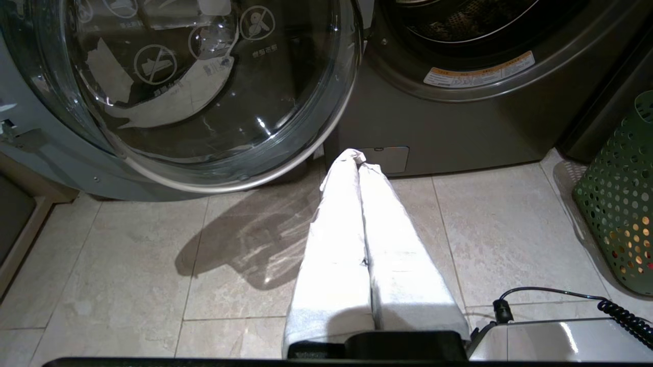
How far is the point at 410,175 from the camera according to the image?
1.004 metres

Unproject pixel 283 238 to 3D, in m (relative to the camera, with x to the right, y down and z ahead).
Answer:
(-0.120, 0.142, 0.931)

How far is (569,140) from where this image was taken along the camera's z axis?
99.2 cm

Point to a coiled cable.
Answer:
(620, 313)

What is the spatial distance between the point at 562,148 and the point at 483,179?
0.278 meters

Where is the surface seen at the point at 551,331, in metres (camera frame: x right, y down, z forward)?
(0.341, 0.219, 0.501)

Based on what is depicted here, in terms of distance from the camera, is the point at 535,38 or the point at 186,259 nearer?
the point at 535,38

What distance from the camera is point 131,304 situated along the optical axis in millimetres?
852

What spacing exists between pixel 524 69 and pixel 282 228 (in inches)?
28.50

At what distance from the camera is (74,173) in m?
0.447

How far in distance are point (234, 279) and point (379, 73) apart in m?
0.623

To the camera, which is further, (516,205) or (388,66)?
(516,205)

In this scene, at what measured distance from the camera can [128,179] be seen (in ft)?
1.611

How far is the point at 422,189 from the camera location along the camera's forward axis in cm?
99.5

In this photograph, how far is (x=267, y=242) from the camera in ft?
3.039

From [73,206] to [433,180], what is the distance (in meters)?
1.123

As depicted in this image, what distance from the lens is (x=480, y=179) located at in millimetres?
1003
